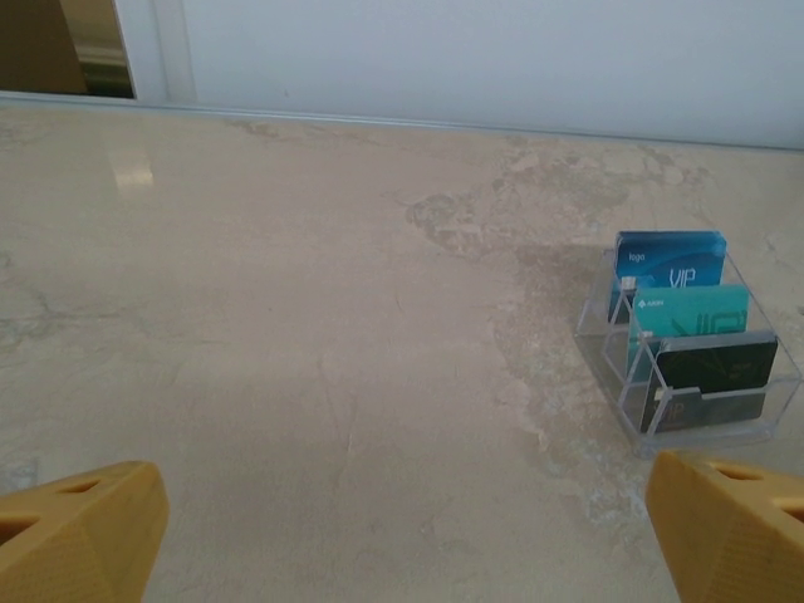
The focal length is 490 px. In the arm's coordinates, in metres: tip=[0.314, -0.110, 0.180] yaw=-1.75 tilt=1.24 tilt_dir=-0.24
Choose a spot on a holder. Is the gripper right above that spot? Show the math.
Holder: pixel (646, 420)
Where the gripper would land: below the image
Error right in the image ≈ 0.176 m
Error up in the image ≈ 0.114 m
Image right, in the arm's axes = (cos(yaw), sin(yaw)) = (cos(-1.75), sin(-1.75)) = (-0.178, -0.984)
Image up, in the arm's axes = (-sin(yaw), cos(yaw)) = (0.984, -0.178)
Move = error right · image right + error up · image up = 0.176 · (-0.178, -0.984) + 0.114 · (0.984, -0.178) = (0.081, -0.193) m
Goal = tip + move = (0.314, -0.110) + (0.081, -0.193) = (0.395, -0.303) m
Length of the move = √(0.081² + (-0.193)²) = 0.209 m
Lined up (within 0.02 m)? 0.209 ≥ 0.02, so no
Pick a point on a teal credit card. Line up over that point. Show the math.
Teal credit card: pixel (687, 310)
Where the gripper would land: below the image
Error right in the image ≈ 0.205 m
Error up in the image ≈ 0.173 m
Image right, in the arm's axes = (cos(yaw), sin(yaw)) = (cos(-1.75), sin(-1.75)) = (-0.178, -0.984)
Image up, in the arm's axes = (-sin(yaw), cos(yaw)) = (0.984, -0.178)
Move = error right · image right + error up · image up = 0.205 · (-0.178, -0.984) + 0.173 · (0.984, -0.178) = (0.134, -0.233) m
Goal = tip + move = (0.314, -0.110) + (0.134, -0.233) = (0.448, -0.343) m
Length of the move = √(0.134² + (-0.233)²) = 0.269 m
Lined up to begin with (within 0.02 m)? 0.269 ≥ 0.02, so no
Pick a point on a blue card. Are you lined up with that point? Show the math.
Blue card: pixel (655, 258)
Where the gripper would land: below the image
Error right in the image ≈ 0.186 m
Error up in the image ≈ 0.204 m
Image right, in the arm's axes = (cos(yaw), sin(yaw)) = (cos(-1.75), sin(-1.75)) = (-0.178, -0.984)
Image up, in the arm's axes = (-sin(yaw), cos(yaw)) = (0.984, -0.178)
Move = error right · image right + error up · image up = 0.186 · (-0.178, -0.984) + 0.204 · (0.984, -0.178) = (0.168, -0.219) m
Goal = tip + move = (0.314, -0.110) + (0.168, -0.219) = (0.482, -0.329) m
Length of the move = √(0.168² + (-0.219)²) = 0.276 m
Lined up (within 0.02 m)? 0.276 ≥ 0.02, so no
